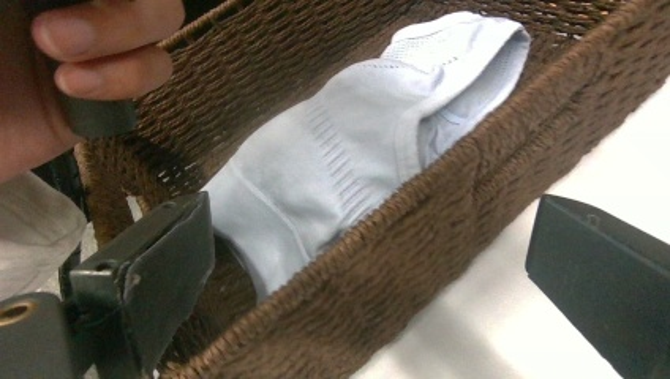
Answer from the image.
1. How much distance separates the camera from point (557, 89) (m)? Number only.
0.147
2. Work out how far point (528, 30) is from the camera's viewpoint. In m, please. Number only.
0.331
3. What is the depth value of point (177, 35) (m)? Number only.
0.281
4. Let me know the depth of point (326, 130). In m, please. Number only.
0.228
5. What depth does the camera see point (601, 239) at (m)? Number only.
0.066
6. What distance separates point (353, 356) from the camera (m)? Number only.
0.183
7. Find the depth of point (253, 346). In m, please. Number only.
0.120
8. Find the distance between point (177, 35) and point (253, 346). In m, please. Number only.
0.262
